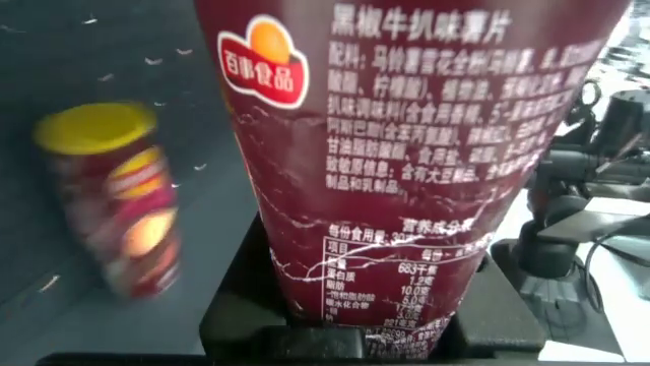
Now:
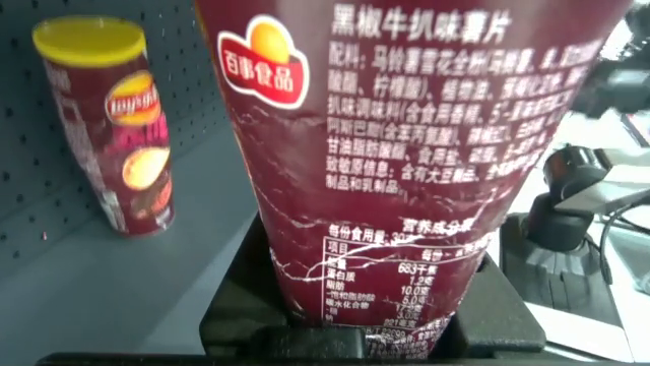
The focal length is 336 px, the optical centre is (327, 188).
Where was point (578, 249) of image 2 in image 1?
[569, 274]
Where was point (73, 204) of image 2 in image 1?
[76, 272]
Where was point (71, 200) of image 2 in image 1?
[74, 269]
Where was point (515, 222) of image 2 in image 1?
[505, 250]
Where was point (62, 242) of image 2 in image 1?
[66, 311]
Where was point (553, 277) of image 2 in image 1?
[548, 305]
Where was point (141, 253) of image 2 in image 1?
[144, 316]
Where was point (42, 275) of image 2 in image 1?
[46, 348]
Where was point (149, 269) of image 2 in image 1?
[153, 333]
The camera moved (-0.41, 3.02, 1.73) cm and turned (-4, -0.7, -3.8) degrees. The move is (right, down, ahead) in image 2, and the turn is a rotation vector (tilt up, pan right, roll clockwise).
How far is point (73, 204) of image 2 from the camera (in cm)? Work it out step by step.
Same point in image 1: (76, 272)
Lens distortion: small
Corrected for the turn = (76, 272) rotated by (4, 0.7, 3.8) degrees = (81, 231)
Disparity in y = 231 − 204 = 27 px
Pixels from centre = 231 − 188 = 43 px
Depth = (focal length × move down − pixels from centre × move ahead) ÷ disparity = (336 × 3.02 − 43 × 1.73) ÷ 27 = (1014.72 − 74.39) ÷ 27 = 940.33 ÷ 27 = 34.8 cm
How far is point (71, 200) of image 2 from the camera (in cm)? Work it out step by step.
Same point in image 1: (74, 269)
Lens distortion: small
Corrected for the turn = (74, 269) rotated by (4, 0.7, 3.8) degrees = (80, 228)
Disparity in y = 228 − 200 = 28 px
Pixels from centre = 228 − 188 = 40 px
Depth = (focal length × move down − pixels from centre × move ahead) ÷ disparity = (336 × 3.02 − 40 × 1.73) ÷ 28 = (1014.72 − 69.2) ÷ 28 = 945.52 ÷ 28 = 33.8 cm
